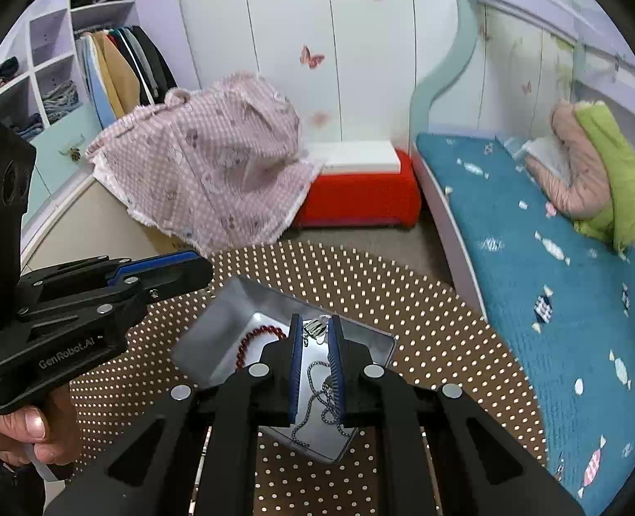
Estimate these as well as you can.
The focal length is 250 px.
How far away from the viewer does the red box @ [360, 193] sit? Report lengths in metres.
1.127 metres
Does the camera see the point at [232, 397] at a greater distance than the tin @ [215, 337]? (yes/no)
No
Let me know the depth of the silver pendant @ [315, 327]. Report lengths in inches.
8.0 inches
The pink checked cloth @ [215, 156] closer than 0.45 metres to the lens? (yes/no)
No
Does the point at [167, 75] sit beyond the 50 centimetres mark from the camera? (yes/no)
Yes
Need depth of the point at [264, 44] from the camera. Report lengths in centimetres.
89.9 centimetres
